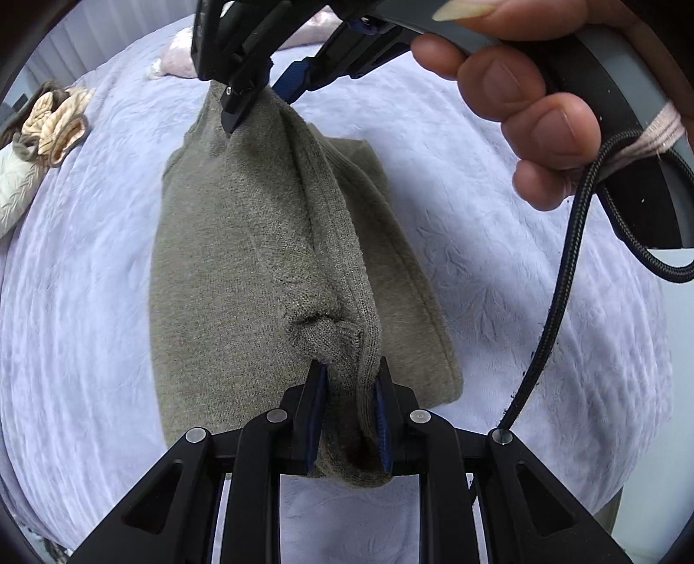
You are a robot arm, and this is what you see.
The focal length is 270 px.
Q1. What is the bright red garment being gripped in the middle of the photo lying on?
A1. The garment is olive-grey, not red; it's on a pale lavender bedspread.

Q2. What is the distance between the camera and point (262,354)?
A2. Roughly 5.0 in.

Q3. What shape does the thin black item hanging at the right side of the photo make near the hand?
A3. It curves into a loop near the hand and then trails downward.

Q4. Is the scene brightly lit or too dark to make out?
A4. Brightly lit

Q5. Determine whether point (263,228) is positioned farther from the camera than point (341,95). (Y/N)
A5. N.

Q6. Where along the depth axis is the lavender bedspread near (499,260), counting from the camera?
A6. Roughly 9.0 in.

